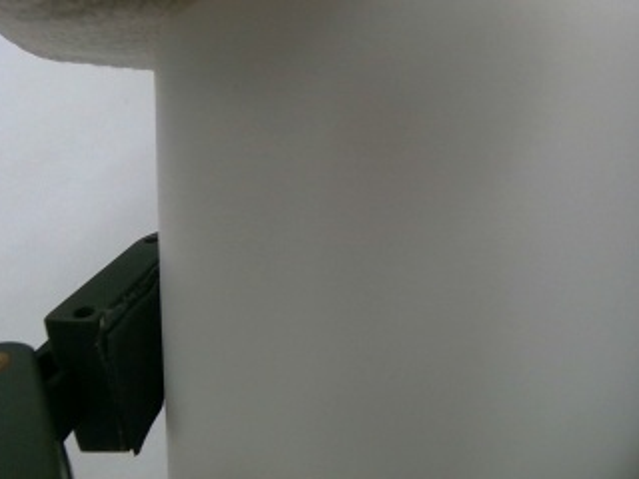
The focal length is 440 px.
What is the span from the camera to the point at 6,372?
0.210 feet

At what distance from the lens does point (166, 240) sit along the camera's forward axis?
7.0 cm

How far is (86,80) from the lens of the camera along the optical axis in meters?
0.28

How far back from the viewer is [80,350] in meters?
0.07

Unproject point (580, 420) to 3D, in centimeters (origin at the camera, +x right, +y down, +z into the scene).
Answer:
(3.7, 2.5, 5.8)

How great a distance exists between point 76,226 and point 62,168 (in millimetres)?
44

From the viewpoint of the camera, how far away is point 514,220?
5.3 centimetres

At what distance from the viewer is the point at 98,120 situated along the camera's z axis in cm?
25.8

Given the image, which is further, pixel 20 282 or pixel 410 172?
pixel 20 282

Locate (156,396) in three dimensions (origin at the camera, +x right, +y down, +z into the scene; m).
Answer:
(-0.029, 0.028, 0.080)

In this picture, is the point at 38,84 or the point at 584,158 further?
the point at 38,84

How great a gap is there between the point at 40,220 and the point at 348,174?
0.21 meters

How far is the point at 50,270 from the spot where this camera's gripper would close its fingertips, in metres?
0.16

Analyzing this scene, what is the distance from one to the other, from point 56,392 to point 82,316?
0.038 ft

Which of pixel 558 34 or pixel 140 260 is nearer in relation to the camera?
pixel 558 34

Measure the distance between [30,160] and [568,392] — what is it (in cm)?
26.6

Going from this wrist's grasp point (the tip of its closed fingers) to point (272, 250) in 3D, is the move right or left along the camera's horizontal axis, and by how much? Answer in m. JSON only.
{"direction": "left", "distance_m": 0.023}

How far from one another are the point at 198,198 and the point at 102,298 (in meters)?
0.03

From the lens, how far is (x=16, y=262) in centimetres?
19.7

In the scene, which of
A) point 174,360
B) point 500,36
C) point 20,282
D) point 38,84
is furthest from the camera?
point 38,84

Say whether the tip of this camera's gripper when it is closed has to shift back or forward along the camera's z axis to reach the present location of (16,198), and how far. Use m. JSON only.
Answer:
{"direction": "forward", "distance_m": 0.109}

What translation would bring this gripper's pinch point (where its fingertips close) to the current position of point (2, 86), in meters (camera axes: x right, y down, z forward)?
(-0.213, -0.097, 0.169)

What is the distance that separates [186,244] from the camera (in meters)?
0.07

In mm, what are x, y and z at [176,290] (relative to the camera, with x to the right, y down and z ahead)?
(-22, 8, 69)

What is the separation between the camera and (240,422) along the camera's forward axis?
65 mm

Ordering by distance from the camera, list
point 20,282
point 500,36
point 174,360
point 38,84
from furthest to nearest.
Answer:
point 38,84 → point 20,282 → point 174,360 → point 500,36
